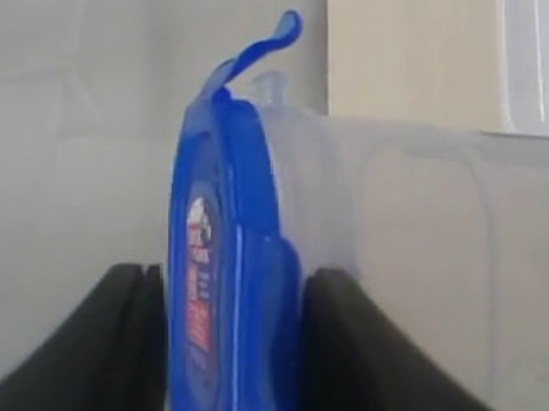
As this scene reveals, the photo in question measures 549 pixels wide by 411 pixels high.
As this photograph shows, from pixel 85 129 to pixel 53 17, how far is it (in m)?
0.078

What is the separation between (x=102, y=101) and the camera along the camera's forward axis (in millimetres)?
554

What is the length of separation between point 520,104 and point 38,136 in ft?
1.049

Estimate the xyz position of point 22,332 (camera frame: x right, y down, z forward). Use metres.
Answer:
(-0.163, 0.082, 0.543)

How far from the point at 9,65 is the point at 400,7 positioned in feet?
0.836

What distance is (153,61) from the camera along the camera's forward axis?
56.3cm

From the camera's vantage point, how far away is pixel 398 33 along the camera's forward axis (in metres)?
0.485

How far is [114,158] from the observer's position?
0.557m

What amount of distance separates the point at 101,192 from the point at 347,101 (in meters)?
0.176

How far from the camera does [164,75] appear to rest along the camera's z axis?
1.853ft

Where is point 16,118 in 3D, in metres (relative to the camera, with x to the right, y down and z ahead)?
(-0.170, -0.057, 0.540)

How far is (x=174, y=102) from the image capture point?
56.7 centimetres

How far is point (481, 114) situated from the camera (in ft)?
1.311

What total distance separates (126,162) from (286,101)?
121mm

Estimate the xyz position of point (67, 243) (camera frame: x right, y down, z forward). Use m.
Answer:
(-0.137, 0.025, 0.549)

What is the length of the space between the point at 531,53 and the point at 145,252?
0.989 feet

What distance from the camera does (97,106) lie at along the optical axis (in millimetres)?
553

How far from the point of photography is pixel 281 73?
22.86 inches
